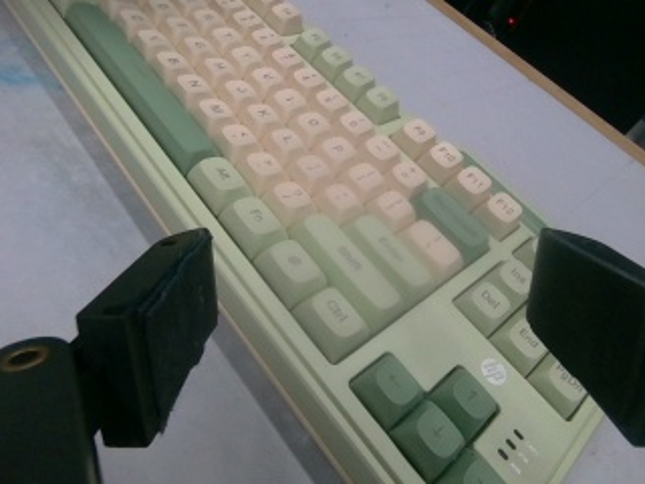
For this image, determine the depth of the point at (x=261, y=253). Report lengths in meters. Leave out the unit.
0.157

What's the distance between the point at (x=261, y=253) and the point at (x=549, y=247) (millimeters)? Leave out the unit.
96

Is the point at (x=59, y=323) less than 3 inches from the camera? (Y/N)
N.

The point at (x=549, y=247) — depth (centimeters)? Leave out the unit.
9.1

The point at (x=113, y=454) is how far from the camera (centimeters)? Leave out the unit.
12.7

